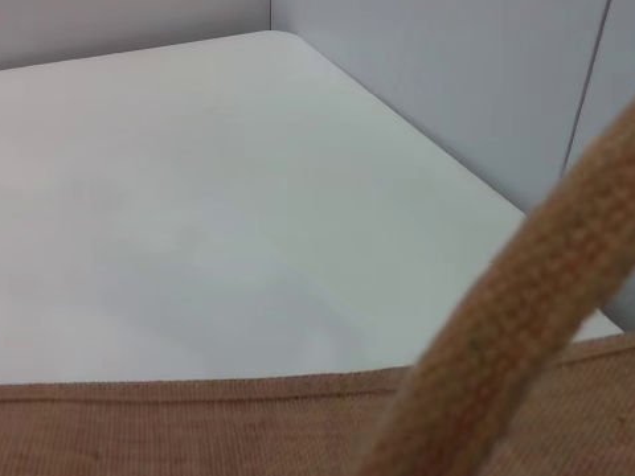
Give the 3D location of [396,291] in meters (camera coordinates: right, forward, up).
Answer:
(0.043, 0.442, -0.030)

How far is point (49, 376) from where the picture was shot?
0.37 meters

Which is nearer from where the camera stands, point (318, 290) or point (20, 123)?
point (318, 290)

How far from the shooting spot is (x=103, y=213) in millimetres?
492

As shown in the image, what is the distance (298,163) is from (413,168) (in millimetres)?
80

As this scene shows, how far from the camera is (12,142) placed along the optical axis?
0.56 metres

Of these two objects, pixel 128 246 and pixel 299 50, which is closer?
pixel 128 246

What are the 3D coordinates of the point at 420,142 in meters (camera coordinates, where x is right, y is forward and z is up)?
(0.075, 0.588, 0.070)

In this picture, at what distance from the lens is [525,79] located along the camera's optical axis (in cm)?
48.5

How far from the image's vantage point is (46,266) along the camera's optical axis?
1.461 ft

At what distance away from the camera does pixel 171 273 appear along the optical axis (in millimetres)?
445

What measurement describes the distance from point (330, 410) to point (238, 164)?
0.24 metres

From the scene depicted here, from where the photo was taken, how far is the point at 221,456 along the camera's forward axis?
330 mm

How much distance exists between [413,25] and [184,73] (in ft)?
0.67

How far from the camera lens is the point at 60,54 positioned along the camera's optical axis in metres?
0.69

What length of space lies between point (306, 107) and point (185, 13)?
0.19 meters

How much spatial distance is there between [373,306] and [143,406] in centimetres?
13.8

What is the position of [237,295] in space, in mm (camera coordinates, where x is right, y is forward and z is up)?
(-43, 433, -31)

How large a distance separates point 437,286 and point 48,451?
8.77 inches

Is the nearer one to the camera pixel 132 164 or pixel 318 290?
pixel 318 290

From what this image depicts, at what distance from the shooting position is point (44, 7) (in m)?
0.67

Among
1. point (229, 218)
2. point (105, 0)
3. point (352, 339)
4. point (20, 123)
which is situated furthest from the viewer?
point (105, 0)

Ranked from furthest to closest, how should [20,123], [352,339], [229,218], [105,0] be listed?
[105,0]
[20,123]
[229,218]
[352,339]
